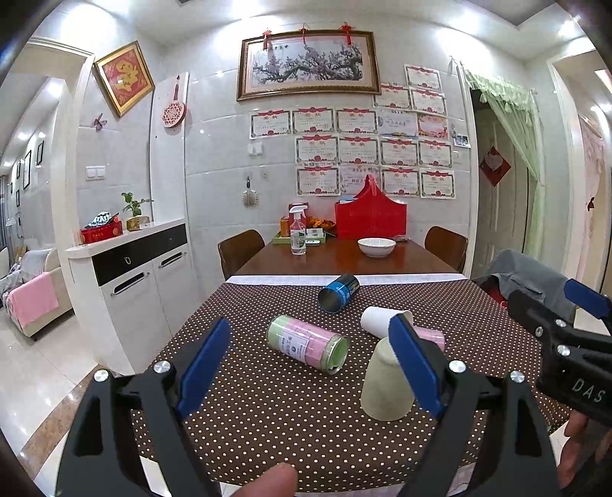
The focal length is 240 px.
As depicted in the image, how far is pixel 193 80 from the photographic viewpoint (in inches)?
50.74

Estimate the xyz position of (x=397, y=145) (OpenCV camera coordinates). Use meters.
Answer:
(0.586, -0.716, 1.335)

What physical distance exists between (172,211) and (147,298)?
746mm

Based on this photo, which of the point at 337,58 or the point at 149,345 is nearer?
the point at 149,345

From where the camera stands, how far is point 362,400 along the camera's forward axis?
27.5 centimetres

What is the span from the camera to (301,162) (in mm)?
1428

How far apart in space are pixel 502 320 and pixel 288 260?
2.642 feet

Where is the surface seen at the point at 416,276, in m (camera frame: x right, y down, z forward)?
(0.369, 0.070, 0.735)

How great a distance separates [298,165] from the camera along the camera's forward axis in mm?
1435

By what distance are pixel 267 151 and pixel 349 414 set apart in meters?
1.502

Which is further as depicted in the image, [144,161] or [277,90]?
[144,161]

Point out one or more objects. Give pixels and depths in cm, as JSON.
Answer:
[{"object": "pink-and-green can", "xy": [308, 344], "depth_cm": 34.7}, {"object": "blue can", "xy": [339, 293], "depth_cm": 53.0}]

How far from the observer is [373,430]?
231mm

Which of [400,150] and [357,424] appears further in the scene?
[400,150]

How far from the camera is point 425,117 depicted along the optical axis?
1.247 m

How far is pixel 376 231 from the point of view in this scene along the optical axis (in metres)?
1.314

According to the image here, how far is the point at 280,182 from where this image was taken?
4.829 feet

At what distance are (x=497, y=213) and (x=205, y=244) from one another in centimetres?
268.9
